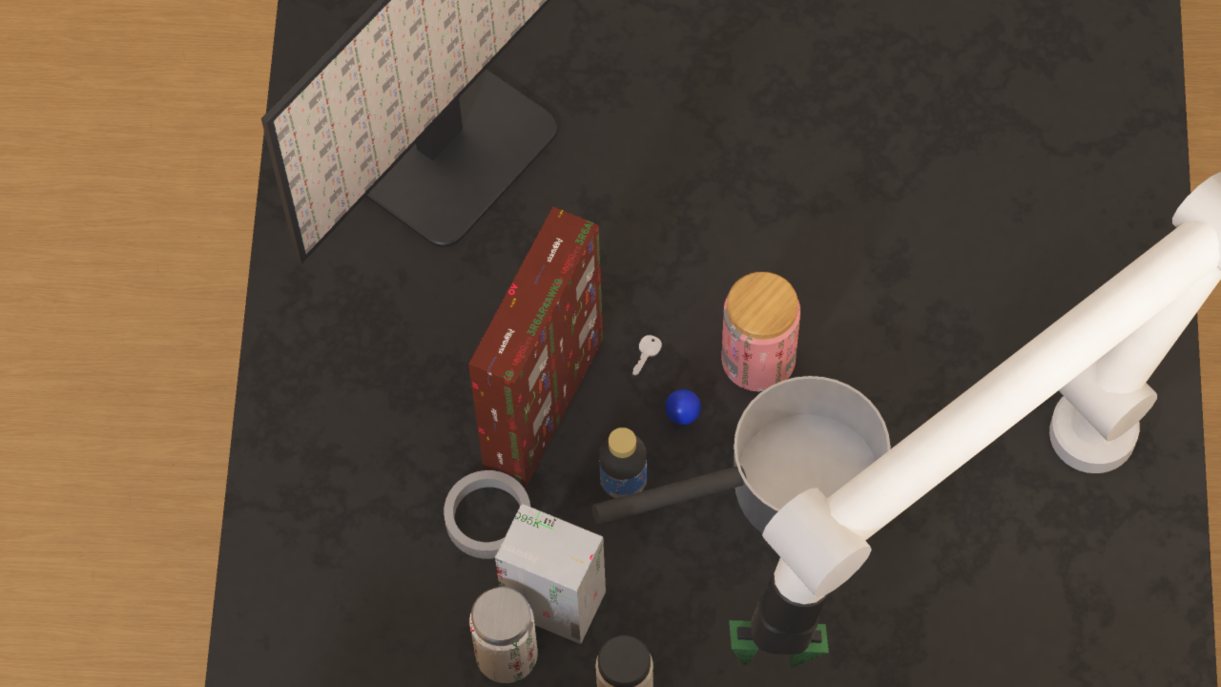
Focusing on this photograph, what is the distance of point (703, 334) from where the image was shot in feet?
10.696

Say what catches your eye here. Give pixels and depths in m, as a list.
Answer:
- ball [683,406]: 3.179 m
- jar [760,331]: 3.097 m

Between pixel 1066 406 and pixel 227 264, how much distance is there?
55.99 inches

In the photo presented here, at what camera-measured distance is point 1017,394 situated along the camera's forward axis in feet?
9.266

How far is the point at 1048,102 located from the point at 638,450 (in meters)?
0.700

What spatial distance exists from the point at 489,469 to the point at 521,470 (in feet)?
0.182

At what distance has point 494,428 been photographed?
3068 millimetres

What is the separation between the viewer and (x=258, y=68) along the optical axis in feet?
13.926

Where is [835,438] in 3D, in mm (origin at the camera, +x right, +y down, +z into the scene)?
(253, 107, 3197)

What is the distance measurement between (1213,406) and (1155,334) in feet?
3.409

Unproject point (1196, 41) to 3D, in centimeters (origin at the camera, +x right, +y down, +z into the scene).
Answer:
(87.4, -45.0, 423.9)

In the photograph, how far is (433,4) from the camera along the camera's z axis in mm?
3069

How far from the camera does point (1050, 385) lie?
283.6 cm

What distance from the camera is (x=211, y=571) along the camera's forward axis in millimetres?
3899

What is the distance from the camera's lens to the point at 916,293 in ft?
10.756

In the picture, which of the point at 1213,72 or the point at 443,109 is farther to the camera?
the point at 1213,72

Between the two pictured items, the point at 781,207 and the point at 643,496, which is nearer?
the point at 643,496

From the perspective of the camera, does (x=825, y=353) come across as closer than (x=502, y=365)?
No
